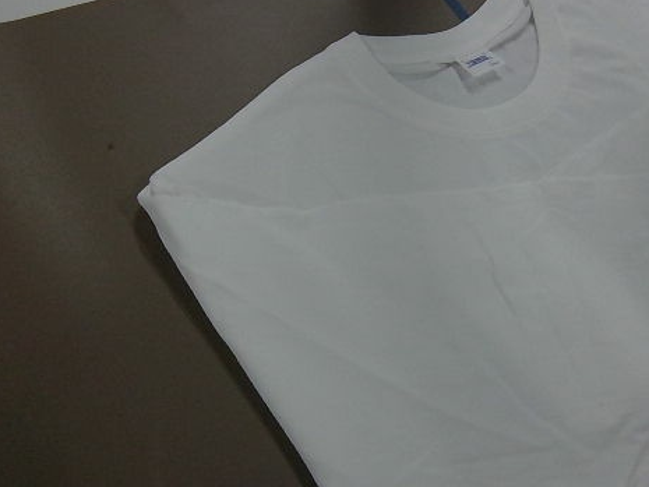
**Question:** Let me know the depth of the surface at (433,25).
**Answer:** ~475 mm

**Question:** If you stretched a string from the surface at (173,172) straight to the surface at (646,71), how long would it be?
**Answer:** ~364 mm

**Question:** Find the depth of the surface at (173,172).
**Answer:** ~381 mm

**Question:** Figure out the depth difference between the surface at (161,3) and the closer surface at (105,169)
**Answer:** ~66 mm

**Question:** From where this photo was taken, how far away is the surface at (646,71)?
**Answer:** ~487 mm

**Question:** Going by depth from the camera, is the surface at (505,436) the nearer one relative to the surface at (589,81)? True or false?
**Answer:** true

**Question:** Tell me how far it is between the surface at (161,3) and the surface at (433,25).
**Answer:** ~195 mm

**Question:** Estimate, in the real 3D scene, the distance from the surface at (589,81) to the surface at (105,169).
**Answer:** ~346 mm

